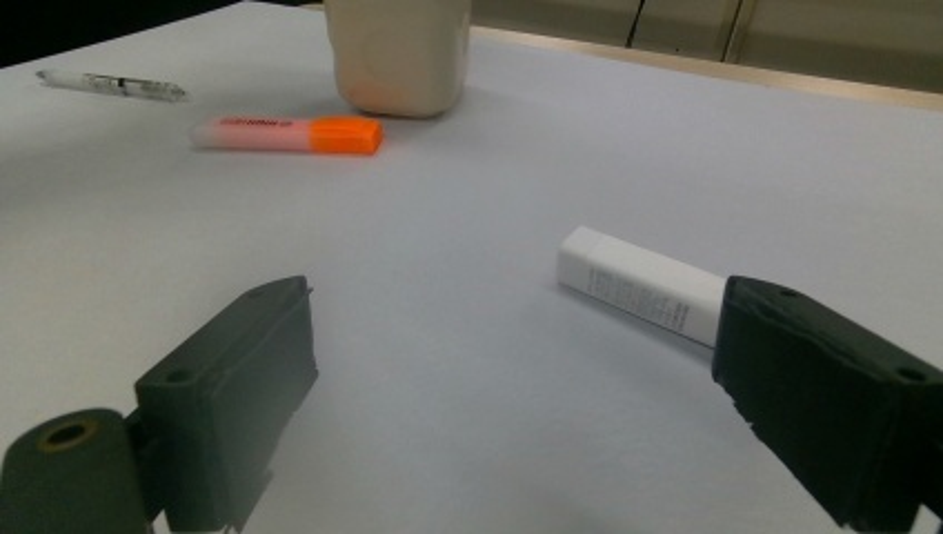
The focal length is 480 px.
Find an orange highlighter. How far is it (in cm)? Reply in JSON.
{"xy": [328, 134], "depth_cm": 28.9}
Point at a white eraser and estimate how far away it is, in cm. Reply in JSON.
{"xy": [652, 285], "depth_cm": 17.3}
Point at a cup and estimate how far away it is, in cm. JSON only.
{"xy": [396, 38], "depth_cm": 27.8}
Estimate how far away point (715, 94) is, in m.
0.34
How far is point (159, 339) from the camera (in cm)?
18.8
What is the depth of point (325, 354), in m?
0.18
